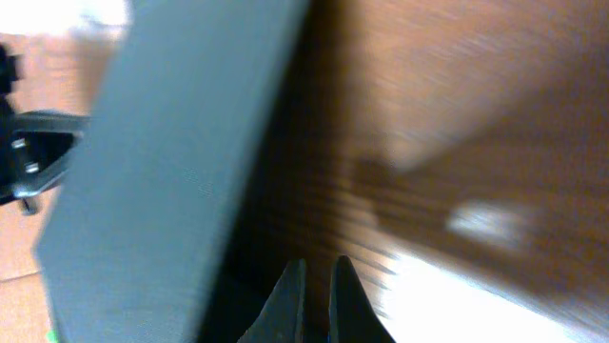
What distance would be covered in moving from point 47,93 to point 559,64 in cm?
72.7

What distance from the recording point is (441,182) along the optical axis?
0.091 meters

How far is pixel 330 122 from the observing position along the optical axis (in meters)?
0.117

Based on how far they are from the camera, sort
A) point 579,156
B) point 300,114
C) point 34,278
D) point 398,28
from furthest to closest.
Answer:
point 34,278
point 300,114
point 398,28
point 579,156

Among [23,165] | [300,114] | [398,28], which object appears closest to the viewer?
[398,28]

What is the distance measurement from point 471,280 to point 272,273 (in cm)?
9.7

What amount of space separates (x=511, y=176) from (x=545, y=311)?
0.035 meters

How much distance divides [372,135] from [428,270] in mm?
47

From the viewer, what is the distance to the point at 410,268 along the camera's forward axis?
0.338 ft

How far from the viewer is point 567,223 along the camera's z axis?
72 mm

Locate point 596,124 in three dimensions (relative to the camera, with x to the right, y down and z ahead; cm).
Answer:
(6.4, -1.0, 6.6)

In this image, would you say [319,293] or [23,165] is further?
[23,165]

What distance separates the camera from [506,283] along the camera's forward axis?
0.273 feet

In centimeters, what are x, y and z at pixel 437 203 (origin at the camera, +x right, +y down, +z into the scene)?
(4.1, 1.0, 9.3)

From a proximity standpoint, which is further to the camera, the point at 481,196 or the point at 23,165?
the point at 23,165

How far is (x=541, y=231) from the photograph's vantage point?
0.249 ft

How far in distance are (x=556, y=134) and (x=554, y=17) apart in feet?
0.086

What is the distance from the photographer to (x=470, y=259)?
0.089 m

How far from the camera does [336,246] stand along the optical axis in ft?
0.409

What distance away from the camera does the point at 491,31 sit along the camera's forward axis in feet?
0.252

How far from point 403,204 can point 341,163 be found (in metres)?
0.028

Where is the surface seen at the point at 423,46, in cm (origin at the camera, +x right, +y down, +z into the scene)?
(3.5, -3.6, 8.9)

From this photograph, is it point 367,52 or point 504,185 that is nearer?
point 504,185
